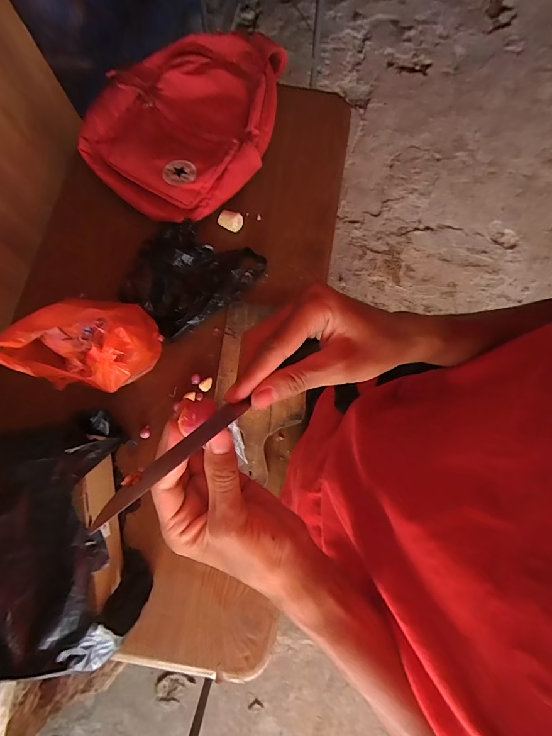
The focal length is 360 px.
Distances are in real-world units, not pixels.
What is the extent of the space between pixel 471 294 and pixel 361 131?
3.134ft

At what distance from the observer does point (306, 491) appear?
0.425 m

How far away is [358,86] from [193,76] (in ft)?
4.647

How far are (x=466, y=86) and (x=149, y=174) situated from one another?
199.2 cm

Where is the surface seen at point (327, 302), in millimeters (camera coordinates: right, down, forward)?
(33, -41, 228)

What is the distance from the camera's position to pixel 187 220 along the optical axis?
0.729 m

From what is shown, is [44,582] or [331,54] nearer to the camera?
[44,582]

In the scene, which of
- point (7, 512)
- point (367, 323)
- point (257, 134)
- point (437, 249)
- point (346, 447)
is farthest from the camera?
point (437, 249)

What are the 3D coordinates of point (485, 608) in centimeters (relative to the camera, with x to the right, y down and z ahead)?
(10.3, 11.8, 17.7)

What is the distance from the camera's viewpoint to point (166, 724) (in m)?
1.159

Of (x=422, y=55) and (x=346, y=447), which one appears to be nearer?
(x=346, y=447)

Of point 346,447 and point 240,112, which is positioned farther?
point 240,112

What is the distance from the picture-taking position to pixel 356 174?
66.26 inches

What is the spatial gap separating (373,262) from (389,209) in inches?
11.45

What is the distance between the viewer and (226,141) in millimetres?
756

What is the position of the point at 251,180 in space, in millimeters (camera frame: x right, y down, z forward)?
(-53, -411, 787)

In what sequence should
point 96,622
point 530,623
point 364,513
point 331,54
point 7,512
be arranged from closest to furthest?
point 530,623 → point 364,513 → point 96,622 → point 7,512 → point 331,54

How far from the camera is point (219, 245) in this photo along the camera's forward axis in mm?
751

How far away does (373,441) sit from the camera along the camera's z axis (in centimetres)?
33.9

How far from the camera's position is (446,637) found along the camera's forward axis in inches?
7.74

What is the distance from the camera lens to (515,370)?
0.817ft

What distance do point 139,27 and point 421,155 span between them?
4.197 feet

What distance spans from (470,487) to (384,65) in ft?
7.778
